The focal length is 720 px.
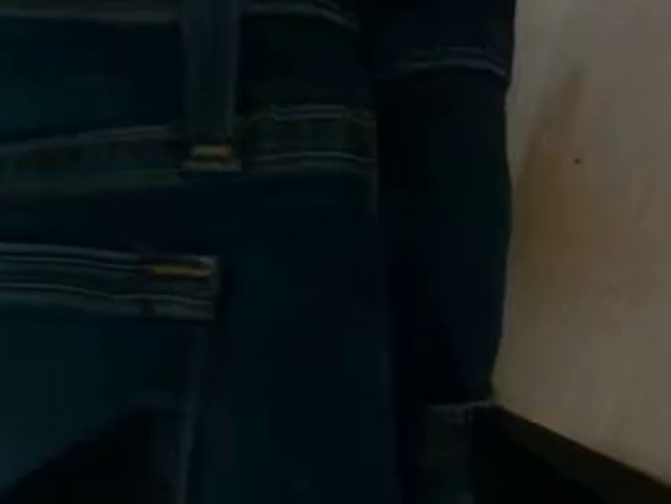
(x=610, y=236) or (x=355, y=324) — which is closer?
(x=355, y=324)

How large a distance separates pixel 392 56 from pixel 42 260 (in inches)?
3.10

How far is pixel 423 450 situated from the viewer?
0.136 meters

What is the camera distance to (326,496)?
0.127 meters

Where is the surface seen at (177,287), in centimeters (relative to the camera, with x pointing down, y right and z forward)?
(0.6, -2.9, 12.8)

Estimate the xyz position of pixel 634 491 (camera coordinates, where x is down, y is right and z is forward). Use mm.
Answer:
(26, 31, 78)

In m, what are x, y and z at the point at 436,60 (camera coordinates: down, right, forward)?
(-0.037, 0.019, 0.147)

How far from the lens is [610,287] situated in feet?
0.605

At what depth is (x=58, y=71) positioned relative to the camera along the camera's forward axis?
0.135 m

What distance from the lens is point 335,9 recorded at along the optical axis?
0.135 m

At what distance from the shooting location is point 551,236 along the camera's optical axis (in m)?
0.185

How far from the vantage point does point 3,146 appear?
134mm

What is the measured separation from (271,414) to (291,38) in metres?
0.068

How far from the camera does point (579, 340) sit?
7.39 inches

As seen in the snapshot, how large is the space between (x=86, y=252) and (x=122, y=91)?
0.101 feet

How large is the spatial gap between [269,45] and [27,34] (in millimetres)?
48

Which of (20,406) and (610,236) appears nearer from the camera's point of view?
(20,406)

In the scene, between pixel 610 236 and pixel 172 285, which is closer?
pixel 172 285

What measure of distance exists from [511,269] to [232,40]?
0.311ft

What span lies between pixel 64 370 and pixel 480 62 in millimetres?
101

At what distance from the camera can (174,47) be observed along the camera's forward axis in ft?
0.429
